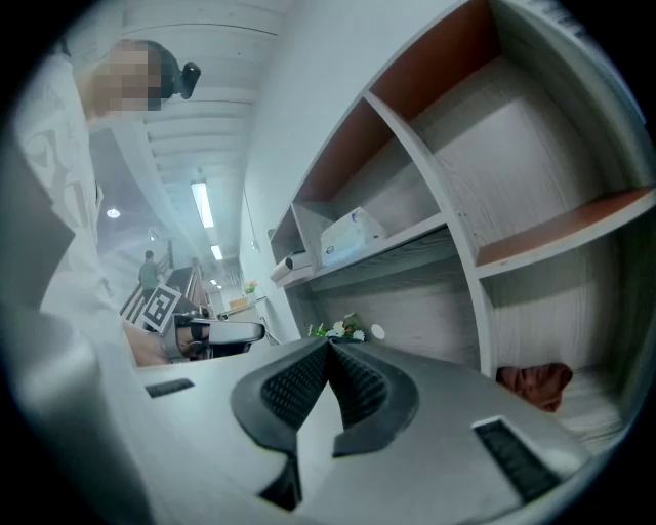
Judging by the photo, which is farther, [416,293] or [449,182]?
[416,293]

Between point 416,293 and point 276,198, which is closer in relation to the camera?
point 416,293

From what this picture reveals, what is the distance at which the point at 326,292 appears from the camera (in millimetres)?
613

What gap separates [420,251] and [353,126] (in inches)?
10.33

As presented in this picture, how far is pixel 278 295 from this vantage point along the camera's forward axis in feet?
4.406

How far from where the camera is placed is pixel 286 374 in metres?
0.060

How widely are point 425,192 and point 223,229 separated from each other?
136.65 inches

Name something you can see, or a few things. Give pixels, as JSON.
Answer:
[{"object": "reddish cloth", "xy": [534, 384]}]

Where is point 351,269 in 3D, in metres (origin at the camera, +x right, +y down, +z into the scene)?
(0.066, 0.028, 0.448)

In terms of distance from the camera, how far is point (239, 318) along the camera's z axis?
1.351m

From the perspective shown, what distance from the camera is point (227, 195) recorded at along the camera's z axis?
2.060m

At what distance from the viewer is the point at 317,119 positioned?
43.0cm

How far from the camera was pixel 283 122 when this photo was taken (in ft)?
2.039

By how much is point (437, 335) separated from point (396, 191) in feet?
1.077

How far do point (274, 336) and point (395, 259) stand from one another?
2450mm

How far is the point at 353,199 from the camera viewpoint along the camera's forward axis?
0.397 m

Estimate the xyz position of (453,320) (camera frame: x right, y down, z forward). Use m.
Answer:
(0.250, 0.122, 0.249)

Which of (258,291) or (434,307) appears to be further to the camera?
(258,291)
